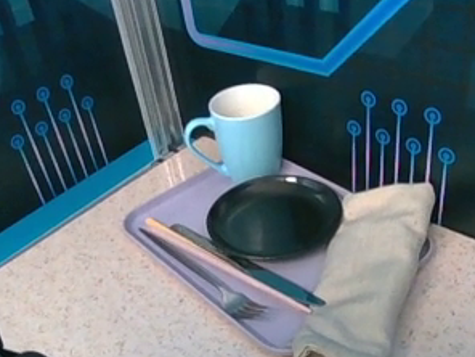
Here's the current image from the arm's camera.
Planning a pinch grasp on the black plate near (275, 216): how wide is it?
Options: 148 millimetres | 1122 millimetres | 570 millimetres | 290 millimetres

148 millimetres

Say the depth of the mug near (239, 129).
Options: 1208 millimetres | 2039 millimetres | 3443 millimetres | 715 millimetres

715 millimetres

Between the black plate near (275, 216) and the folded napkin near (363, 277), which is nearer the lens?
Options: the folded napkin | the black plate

the folded napkin

